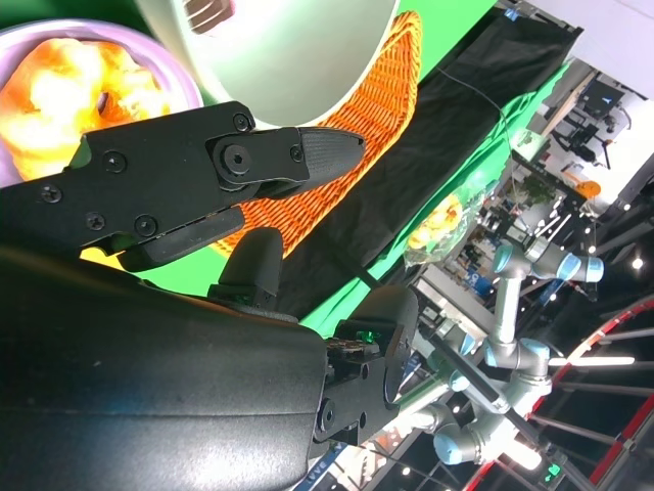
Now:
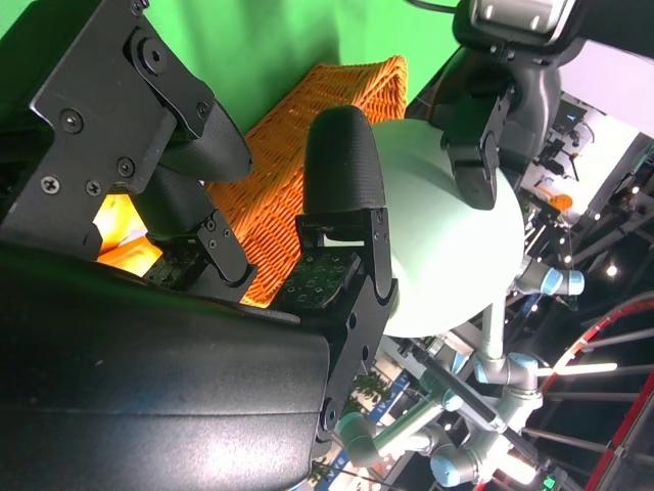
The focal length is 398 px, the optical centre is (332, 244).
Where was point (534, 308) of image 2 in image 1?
[553, 297]
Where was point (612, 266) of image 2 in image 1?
[638, 259]
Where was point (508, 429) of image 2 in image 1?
[511, 411]
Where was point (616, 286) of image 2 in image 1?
[641, 280]
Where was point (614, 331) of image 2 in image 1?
[634, 325]
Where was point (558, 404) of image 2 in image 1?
[570, 394]
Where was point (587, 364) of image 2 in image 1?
[603, 357]
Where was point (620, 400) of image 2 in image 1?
[635, 394]
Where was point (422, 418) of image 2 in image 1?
[427, 396]
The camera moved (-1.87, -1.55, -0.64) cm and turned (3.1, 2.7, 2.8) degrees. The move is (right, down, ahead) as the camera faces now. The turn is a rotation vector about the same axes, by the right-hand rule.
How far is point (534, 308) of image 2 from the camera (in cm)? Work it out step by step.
In image 1: (553, 297)
Lens distortion: small
With the camera's turn undone = (553, 297) rotated by (-3.1, -2.7, -2.8) degrees = (533, 307)
Disparity in x = 533 − 534 = -1 px, too small to triangulate
Depth ≈ 538.0 cm
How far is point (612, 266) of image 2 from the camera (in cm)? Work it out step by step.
In image 1: (638, 259)
Lens distortion: small
With the camera's turn undone = (638, 259) rotated by (-3.1, -2.7, -2.8) degrees = (611, 266)
Disparity in x = 611 − 612 = -1 px, too small to triangulate
Depth ≈ 515.4 cm
